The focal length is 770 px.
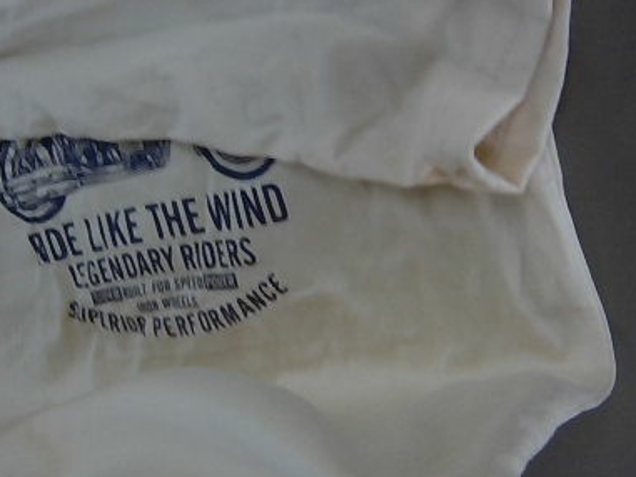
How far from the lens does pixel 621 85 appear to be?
25.5 cm

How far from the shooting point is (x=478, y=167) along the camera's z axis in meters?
0.27

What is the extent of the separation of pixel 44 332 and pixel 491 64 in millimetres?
262

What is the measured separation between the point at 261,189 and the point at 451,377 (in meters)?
0.11

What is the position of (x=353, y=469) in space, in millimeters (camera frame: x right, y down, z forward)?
(7, 49, 167)

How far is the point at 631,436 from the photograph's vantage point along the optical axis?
0.29 metres

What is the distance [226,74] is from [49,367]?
0.19m

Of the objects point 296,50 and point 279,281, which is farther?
point 279,281

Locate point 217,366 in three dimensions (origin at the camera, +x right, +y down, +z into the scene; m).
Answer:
(-0.046, 0.059, 0.362)

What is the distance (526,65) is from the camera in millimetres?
254

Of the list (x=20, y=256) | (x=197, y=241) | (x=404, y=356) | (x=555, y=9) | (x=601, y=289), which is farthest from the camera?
(x=20, y=256)

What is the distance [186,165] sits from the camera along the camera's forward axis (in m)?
0.33

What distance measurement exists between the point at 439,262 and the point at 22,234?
0.21m

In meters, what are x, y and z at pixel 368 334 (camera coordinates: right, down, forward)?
(0.021, 0.039, 0.321)

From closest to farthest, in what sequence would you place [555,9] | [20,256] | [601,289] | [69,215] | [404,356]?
[555,9], [601,289], [404,356], [69,215], [20,256]

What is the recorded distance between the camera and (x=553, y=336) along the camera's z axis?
0.922ft

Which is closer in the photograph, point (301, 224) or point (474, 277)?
point (474, 277)

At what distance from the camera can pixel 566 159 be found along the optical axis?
0.889ft

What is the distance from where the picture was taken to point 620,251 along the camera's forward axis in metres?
0.27

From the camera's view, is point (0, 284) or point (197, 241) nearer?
point (197, 241)

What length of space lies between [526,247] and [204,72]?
0.14m

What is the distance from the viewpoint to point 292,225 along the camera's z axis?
1.040 feet

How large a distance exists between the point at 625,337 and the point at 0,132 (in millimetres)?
291
